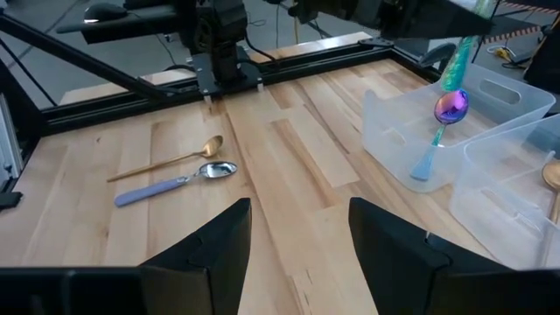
If the iridescent spoon at (451,105) were packed so it is in the same image column as the lavender handle at (141,193), would that mean pushing it left? Answer: Yes
If we want the lavender handle at (141,193) and the iridescent spoon at (451,105) less likely to touch, which way should the lavender handle at (141,193) be nudged sideways in the picture, right or left? Answer: Left
